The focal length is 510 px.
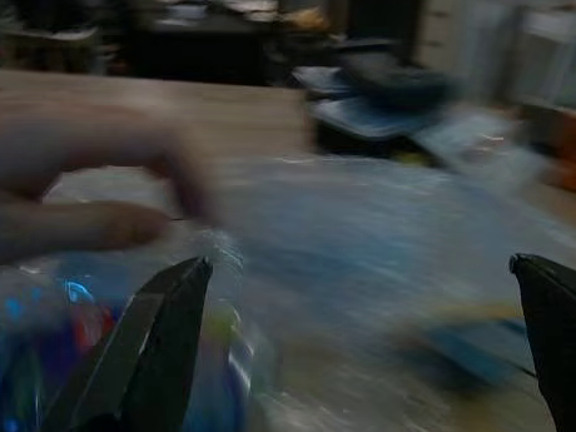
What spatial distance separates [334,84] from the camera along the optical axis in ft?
2.01

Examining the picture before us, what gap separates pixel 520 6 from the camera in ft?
1.82

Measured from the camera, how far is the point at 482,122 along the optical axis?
1.836 feet

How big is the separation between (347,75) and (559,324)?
545 mm

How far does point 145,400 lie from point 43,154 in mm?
132

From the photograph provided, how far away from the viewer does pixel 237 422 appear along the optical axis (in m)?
0.21

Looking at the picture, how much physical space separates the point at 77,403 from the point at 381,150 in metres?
0.46

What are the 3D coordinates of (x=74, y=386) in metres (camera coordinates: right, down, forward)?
(-0.028, 0.023, 0.071)

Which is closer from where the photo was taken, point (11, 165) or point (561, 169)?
point (11, 165)

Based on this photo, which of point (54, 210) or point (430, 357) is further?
point (430, 357)

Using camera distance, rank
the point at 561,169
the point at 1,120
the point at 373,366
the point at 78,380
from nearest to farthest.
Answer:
1. the point at 78,380
2. the point at 1,120
3. the point at 373,366
4. the point at 561,169

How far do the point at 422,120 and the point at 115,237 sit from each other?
394mm

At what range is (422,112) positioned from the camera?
0.52 meters

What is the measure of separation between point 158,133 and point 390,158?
0.34 m

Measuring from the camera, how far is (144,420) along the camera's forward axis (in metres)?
0.07

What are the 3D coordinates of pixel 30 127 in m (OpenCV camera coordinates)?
(-0.087, -0.030, 0.177)

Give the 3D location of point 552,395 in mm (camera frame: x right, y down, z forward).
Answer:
(47, 32, 87)

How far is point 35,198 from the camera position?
0.628 feet

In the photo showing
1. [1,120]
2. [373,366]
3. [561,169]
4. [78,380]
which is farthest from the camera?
[561,169]

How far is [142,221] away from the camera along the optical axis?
21.1cm

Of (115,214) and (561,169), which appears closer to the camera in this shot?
(115,214)

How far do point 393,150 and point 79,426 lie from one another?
476 mm

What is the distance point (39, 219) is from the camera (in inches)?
7.23
